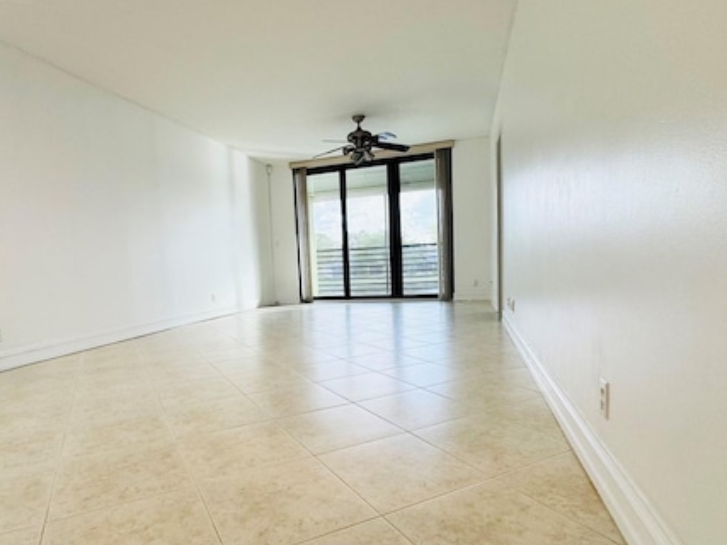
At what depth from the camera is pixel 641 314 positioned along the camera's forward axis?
1.15 metres

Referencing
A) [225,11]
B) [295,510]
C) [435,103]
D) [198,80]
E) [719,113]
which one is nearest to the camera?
[719,113]

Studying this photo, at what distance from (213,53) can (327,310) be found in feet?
12.4

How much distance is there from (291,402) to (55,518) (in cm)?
121

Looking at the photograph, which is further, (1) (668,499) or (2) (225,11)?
(2) (225,11)

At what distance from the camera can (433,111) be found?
19.1 feet

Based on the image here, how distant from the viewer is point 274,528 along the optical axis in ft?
3.74

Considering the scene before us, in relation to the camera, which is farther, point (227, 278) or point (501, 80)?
point (227, 278)

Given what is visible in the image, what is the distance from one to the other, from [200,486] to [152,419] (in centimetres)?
78

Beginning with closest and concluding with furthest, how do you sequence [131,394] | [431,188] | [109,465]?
1. [109,465]
2. [131,394]
3. [431,188]

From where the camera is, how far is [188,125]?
5.54 meters

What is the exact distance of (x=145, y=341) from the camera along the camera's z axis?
421 cm

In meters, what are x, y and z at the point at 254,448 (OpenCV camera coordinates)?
(-0.45, 0.72, 1.65)

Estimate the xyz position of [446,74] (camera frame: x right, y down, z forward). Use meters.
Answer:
(0.76, -1.95, 4.66)

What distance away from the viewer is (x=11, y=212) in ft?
10.3

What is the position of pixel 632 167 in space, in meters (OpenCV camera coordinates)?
(0.65, -0.25, 1.21)

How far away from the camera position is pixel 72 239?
3.70 m

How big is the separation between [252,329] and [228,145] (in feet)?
10.6

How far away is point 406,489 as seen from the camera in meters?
1.36

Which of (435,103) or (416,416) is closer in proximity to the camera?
(416,416)

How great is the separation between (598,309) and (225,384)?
2057mm

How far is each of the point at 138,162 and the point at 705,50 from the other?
4984 mm

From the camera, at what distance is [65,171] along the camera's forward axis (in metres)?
3.70
